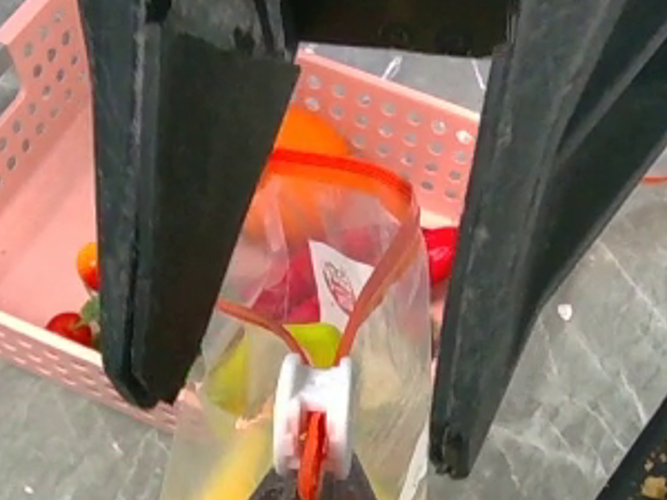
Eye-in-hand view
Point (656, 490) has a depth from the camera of 0.446m.
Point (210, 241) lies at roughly 0.130m from the camera.
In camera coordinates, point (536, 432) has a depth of 0.449m.
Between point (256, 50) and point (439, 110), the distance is 0.335m.
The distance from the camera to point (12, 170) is 0.515m.
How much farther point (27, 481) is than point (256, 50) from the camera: 0.287m.
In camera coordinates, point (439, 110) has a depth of 0.466m.
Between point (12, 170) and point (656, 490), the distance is 0.403m.
